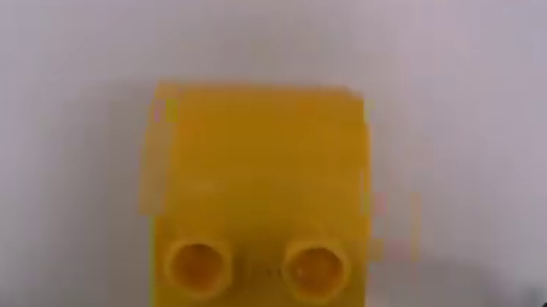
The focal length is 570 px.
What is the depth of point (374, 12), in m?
0.097
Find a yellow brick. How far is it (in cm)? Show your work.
Position in the image: (261, 165)
Opposite edges: (152, 267), (367, 270)
Apparent size = sqrt((367 - 152)**2 + (270 - 267)**2) = 215 px
Real size ~ 3.1 cm
Distance = focal length * real size / apparent size = 570 * 3.1 / 215 = 8.2 cm
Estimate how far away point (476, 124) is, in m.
0.099
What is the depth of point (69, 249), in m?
0.103
